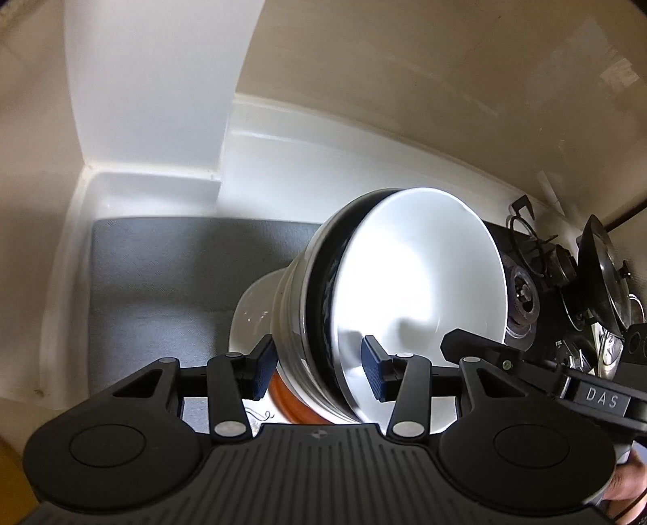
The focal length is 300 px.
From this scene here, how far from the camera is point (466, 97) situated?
0.39 meters

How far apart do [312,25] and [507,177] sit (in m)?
0.55

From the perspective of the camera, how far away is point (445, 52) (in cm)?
31.5

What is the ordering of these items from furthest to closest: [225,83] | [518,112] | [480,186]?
[480,186] > [518,112] > [225,83]

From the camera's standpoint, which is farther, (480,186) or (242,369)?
(480,186)

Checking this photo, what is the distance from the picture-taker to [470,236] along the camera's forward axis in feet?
0.51

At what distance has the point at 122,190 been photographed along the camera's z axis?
0.897 feet

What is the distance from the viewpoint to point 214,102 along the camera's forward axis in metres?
0.23

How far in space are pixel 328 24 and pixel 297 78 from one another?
0.09m

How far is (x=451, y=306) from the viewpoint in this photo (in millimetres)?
177

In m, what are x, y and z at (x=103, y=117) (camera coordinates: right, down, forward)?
(-0.198, -0.141, 0.199)

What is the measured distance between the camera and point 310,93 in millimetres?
378

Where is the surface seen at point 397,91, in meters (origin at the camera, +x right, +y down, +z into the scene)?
(0.113, -0.265, 0.382)

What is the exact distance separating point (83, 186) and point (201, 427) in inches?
10.08

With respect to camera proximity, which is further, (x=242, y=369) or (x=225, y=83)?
(x=225, y=83)

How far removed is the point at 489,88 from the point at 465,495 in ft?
1.73

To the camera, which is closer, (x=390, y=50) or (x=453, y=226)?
(x=453, y=226)

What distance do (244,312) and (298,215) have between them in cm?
16.6

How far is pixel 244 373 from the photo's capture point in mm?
102

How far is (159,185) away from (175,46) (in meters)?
0.16

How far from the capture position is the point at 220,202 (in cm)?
34.0

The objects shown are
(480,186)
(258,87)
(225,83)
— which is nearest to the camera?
(225,83)

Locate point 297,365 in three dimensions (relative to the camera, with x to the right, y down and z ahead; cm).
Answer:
(-1.1, 4.3, 13.5)
